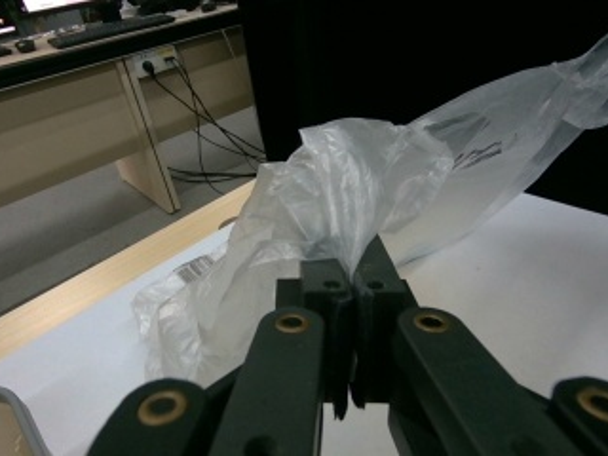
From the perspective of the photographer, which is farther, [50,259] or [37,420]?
[50,259]

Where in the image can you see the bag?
(346,200)

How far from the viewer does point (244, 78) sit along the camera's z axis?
185.0 centimetres

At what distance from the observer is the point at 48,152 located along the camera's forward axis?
4.748ft

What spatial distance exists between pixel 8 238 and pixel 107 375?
1971mm

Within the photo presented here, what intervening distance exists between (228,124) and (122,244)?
0.720 metres

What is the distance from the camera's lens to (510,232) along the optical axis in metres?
0.450

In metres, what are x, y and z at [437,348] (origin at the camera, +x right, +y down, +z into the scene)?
(0.021, 0.019, 0.065)

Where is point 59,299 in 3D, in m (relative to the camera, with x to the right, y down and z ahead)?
(-0.286, 0.084, 0.479)

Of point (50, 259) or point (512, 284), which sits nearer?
point (512, 284)

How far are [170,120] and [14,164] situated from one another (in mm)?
582

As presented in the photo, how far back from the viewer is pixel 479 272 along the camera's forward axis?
1.323ft

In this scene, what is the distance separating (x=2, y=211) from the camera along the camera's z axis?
212.3 centimetres

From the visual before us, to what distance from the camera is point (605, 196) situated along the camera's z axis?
0.931 metres

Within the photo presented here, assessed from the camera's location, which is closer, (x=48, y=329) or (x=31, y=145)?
(x=48, y=329)

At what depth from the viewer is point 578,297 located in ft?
1.206

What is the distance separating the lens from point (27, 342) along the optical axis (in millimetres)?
426

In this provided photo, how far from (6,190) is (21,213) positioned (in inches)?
32.08
